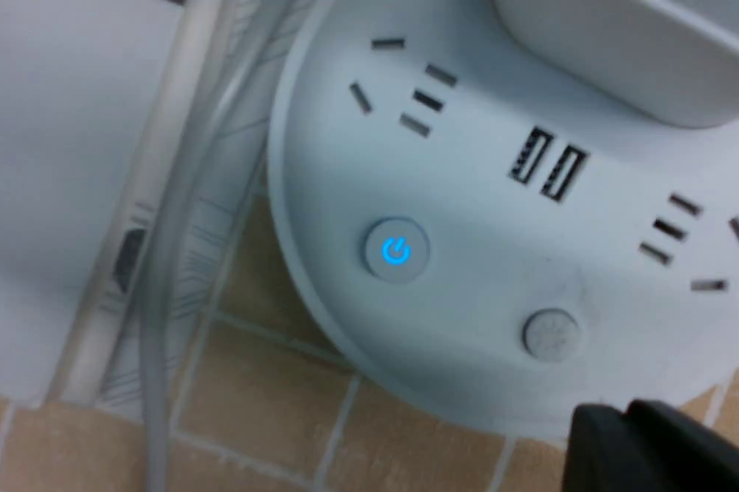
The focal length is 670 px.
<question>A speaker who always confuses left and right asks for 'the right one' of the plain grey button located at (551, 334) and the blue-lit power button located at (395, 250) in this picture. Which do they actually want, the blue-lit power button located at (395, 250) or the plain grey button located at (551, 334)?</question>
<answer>The blue-lit power button.</answer>
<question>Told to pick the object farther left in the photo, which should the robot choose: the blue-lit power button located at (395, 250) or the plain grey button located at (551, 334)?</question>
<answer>The blue-lit power button.</answer>
